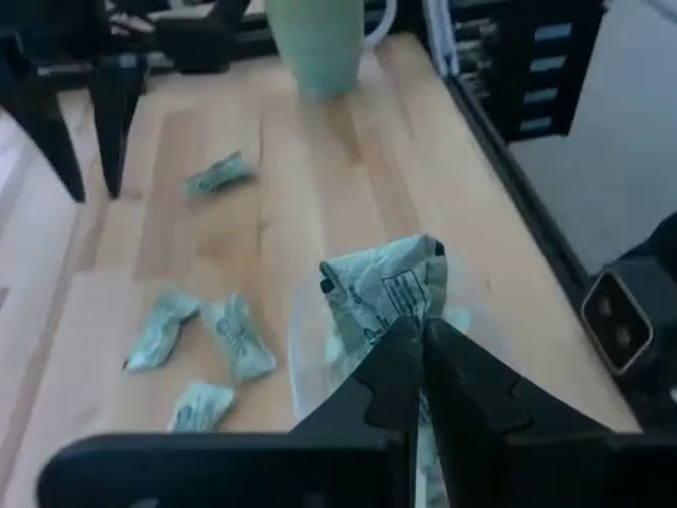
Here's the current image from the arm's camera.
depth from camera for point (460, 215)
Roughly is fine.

32 centimeters

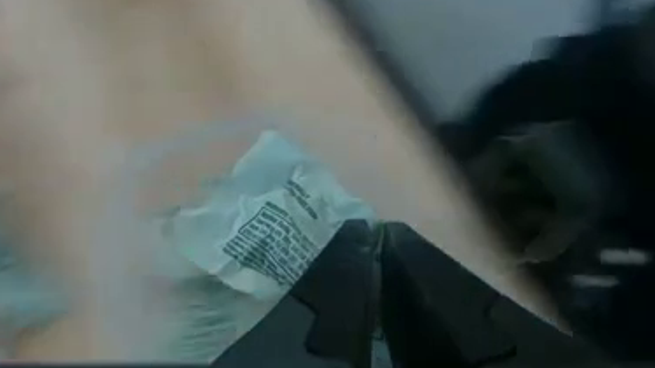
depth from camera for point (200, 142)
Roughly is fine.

26 centimeters

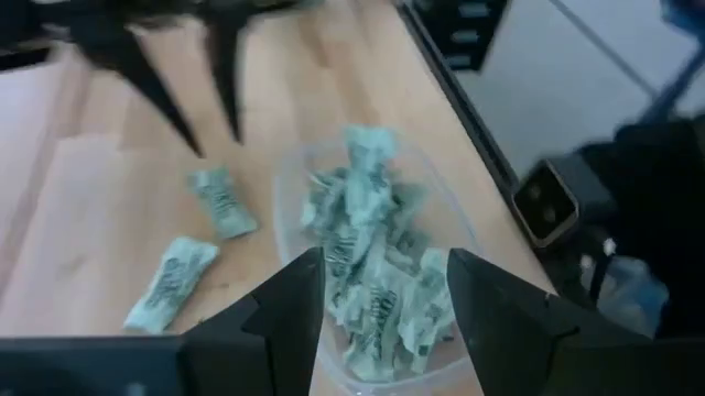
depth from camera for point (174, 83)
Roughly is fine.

31 centimeters

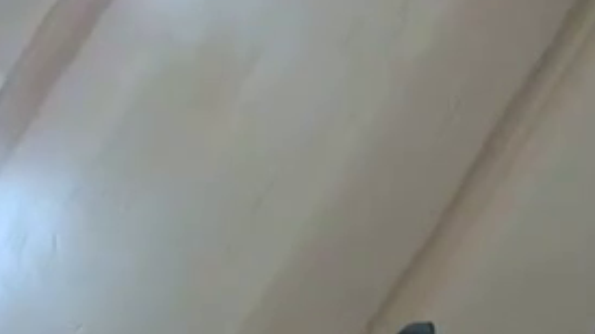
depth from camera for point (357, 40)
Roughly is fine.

20 centimeters

